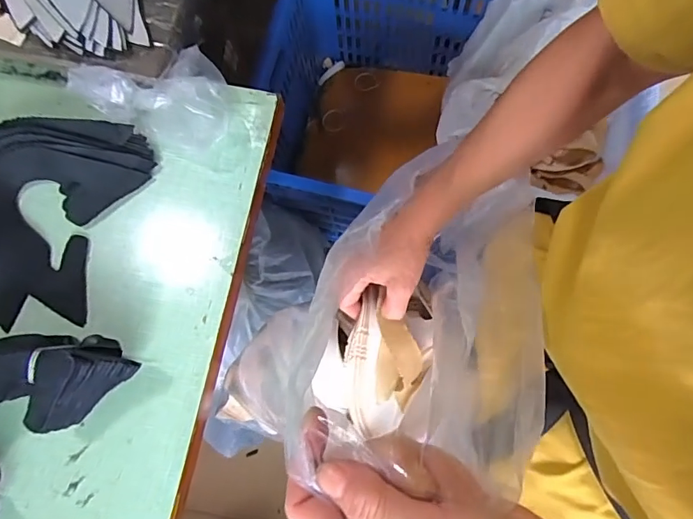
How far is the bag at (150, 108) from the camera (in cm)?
50.0
